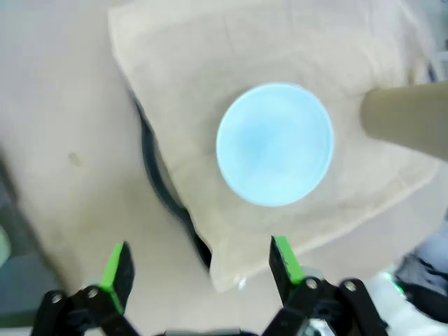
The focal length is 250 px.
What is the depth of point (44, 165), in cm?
25.1
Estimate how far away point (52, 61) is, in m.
0.225
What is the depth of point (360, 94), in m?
0.280
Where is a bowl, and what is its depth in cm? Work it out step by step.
Pixel: (274, 144)
Edge pixels: (274, 83), (274, 206)
Size in pixels = 206 − 83 = 123 px
Actual size ≈ 11.3 cm
Distance from the camera = focal length × actual size / size in pixels = 250 × 11.3 / 123 = 23.0 cm
